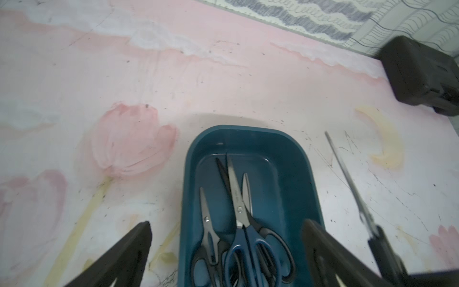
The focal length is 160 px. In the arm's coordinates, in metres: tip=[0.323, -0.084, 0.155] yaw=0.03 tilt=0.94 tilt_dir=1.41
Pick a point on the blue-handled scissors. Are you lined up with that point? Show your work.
Blue-handled scissors: at (247, 238)
Where the gripper would land, going straight down: (200, 226)
Gap right in the picture ≈ 0.058 m
Gap up in the picture ≈ -0.012 m
Picture right, in the arm's axes = (cos(yaw), sin(yaw)) = (cos(0.03), sin(0.03)) = (1.000, 0.030)
Picture up, in the arm's axes = (-sin(yaw), cos(yaw)) = (-0.030, 1.000)
Move = gap right · picture right + gap up · picture up = 0.058 · (1.000, 0.030) + (-0.012) · (-0.030, 1.000) = (0.058, -0.010) m
New position = tip + move = (0.323, -0.084) + (0.058, -0.010) = (0.381, -0.094) m
Distance to move = √(0.058² + (-0.010)²) = 0.059 m
Lined up (within 0.02 m)? 0.059 ≥ 0.02, so no
